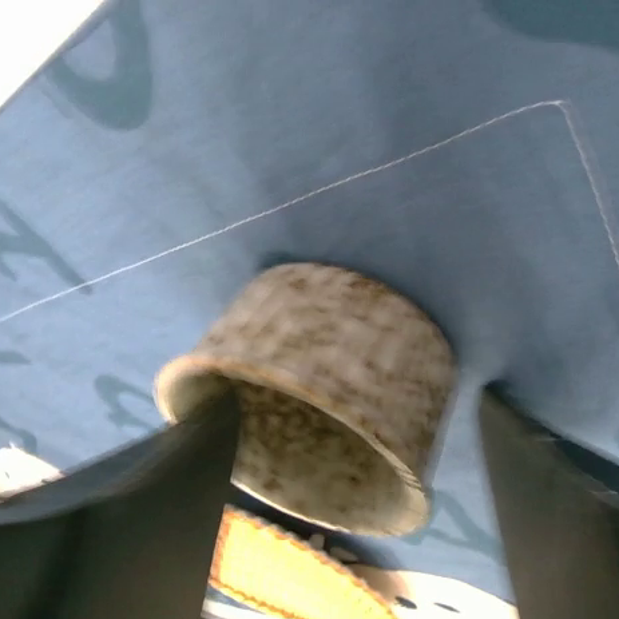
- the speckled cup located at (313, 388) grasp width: 6.3 cm.
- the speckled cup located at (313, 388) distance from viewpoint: 10.3 cm.
